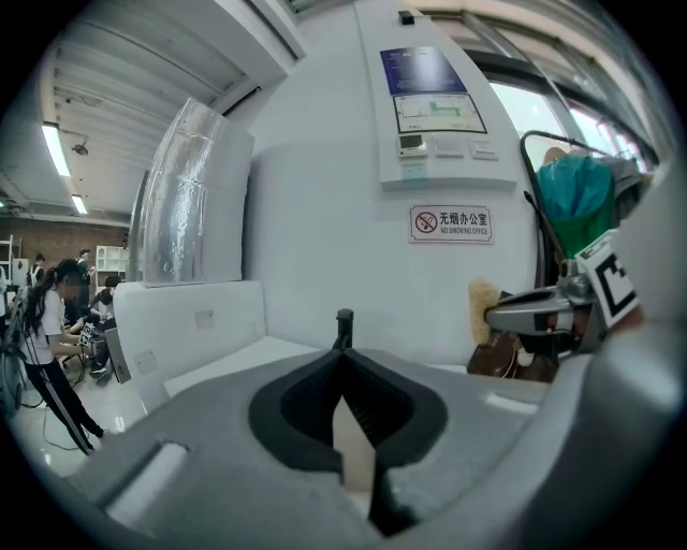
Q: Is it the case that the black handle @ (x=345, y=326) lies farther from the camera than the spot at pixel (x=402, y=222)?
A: No.
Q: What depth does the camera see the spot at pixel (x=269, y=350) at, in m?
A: 0.510 meters.
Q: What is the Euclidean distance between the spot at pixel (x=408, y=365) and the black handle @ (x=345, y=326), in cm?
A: 33.9 centimeters.
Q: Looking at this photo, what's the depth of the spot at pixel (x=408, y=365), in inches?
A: 3.2 inches.
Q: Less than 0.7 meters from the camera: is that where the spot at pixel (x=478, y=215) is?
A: Yes.
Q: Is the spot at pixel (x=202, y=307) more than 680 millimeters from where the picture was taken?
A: No.
